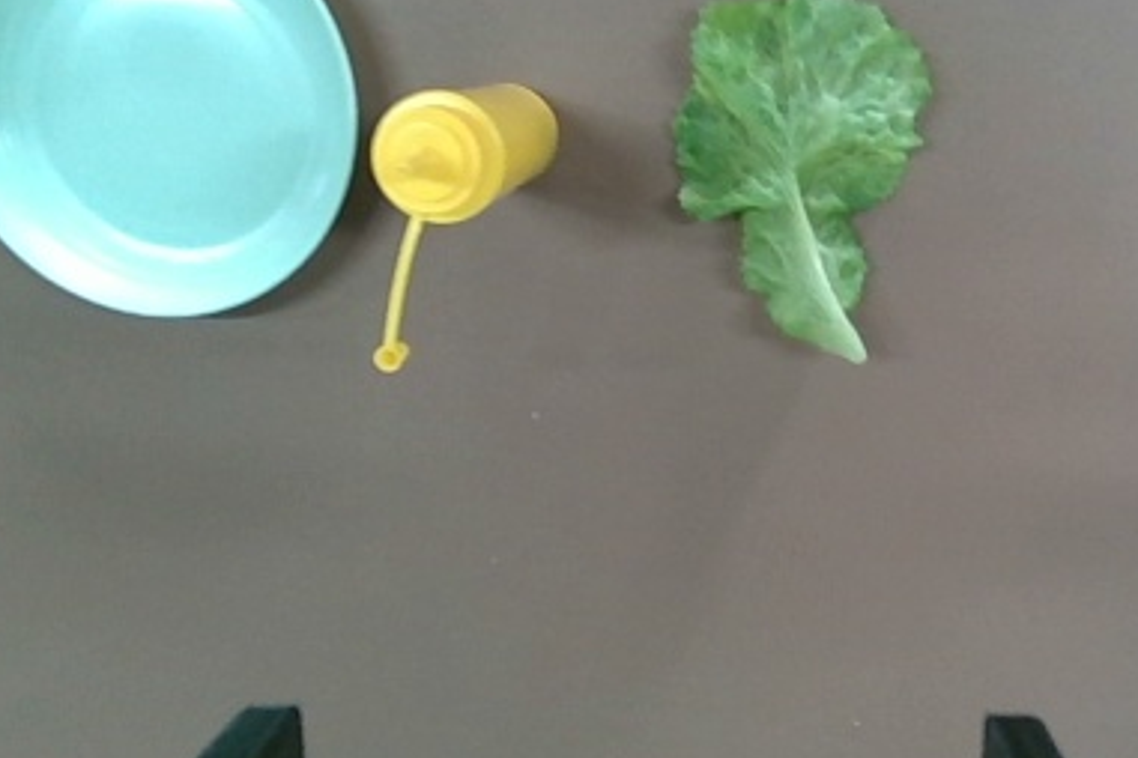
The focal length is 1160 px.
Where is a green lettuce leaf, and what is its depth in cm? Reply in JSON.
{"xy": [804, 99], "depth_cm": 52.6}
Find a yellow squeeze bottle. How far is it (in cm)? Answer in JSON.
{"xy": [446, 150], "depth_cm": 40.2}
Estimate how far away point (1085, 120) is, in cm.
54.0
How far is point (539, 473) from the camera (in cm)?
59.2
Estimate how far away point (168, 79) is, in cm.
54.7
